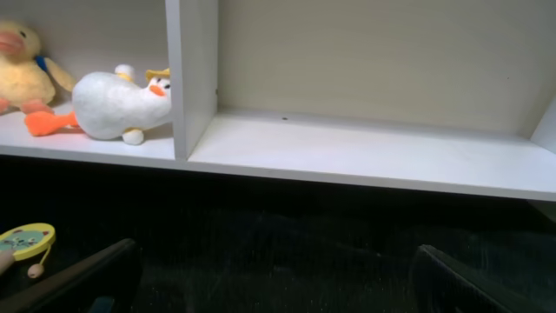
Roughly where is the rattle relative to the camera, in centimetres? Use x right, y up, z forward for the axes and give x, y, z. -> (-24.9, -8.1, 28.5)
